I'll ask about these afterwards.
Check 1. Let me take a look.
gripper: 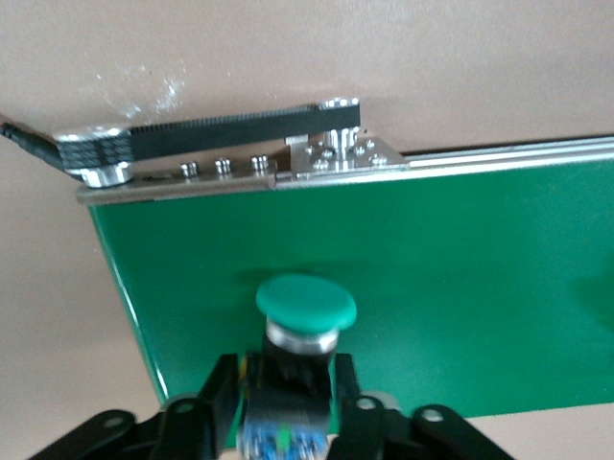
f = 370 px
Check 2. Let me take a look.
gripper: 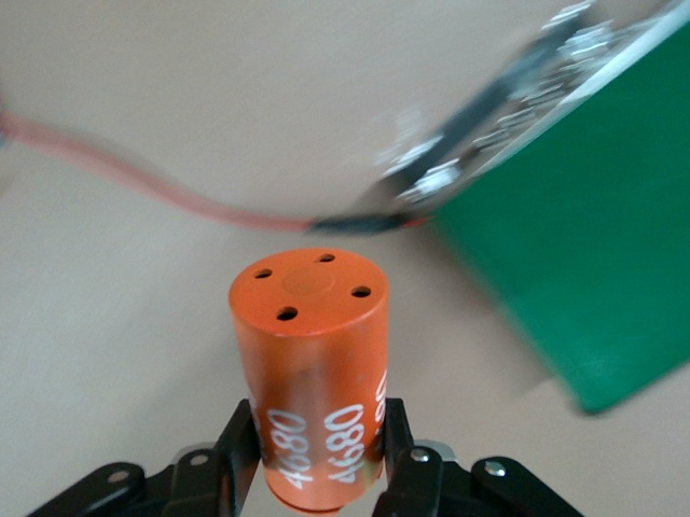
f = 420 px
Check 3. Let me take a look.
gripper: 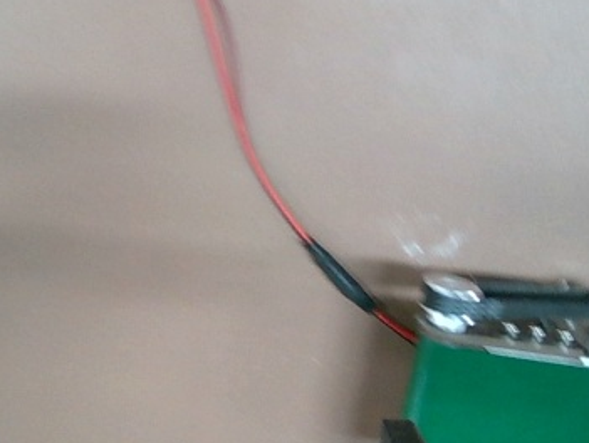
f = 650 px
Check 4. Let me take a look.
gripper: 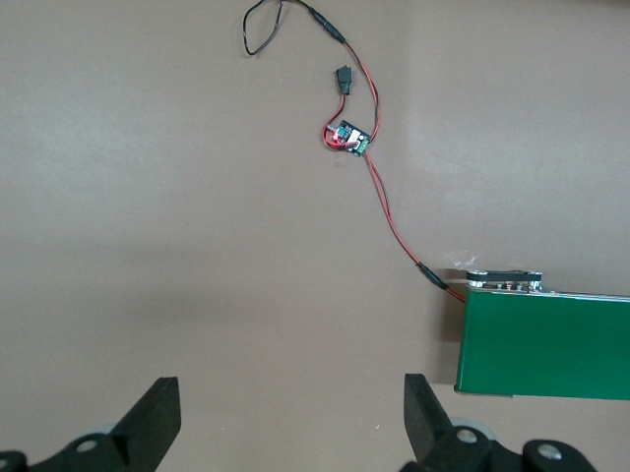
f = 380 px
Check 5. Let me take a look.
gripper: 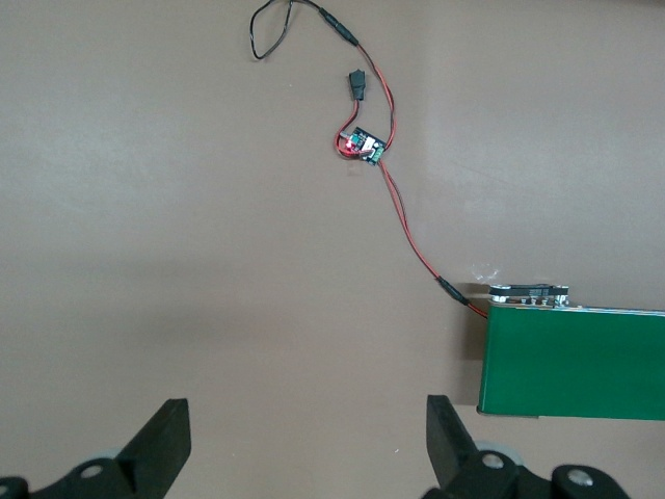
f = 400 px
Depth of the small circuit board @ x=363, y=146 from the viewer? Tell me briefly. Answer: The small circuit board @ x=363, y=146 sits about 55.8 cm away.
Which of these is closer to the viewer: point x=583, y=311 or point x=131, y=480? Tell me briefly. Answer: That's point x=131, y=480.
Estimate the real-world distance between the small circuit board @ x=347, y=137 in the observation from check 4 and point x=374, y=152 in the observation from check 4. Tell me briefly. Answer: I get 4.8 cm.
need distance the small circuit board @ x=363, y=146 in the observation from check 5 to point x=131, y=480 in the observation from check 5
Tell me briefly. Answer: Approximately 50.5 cm.
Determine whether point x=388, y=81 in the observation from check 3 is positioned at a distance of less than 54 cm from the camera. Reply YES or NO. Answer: YES
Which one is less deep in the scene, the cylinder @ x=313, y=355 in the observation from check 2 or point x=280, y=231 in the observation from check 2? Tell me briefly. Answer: Pretty sure it's the cylinder @ x=313, y=355 in the observation from check 2.
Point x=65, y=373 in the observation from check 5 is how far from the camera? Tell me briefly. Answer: Depth: 59.7 cm.
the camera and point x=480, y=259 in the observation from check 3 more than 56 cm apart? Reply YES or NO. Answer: NO
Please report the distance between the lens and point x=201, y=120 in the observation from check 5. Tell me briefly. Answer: Close to 56.0 cm.
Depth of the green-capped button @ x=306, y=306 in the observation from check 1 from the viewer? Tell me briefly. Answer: Approximately 14.8 cm.
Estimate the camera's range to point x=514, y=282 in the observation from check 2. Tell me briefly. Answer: It's about 20.8 cm away.
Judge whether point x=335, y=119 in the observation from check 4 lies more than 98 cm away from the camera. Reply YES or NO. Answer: NO
